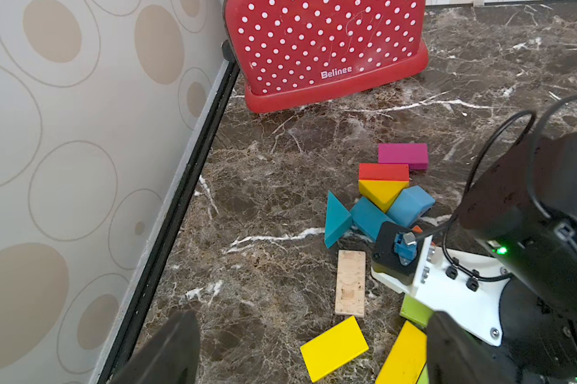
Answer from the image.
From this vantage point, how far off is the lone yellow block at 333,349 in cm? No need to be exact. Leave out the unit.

30

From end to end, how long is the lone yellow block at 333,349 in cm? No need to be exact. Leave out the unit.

6

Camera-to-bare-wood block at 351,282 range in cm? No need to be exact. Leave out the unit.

33

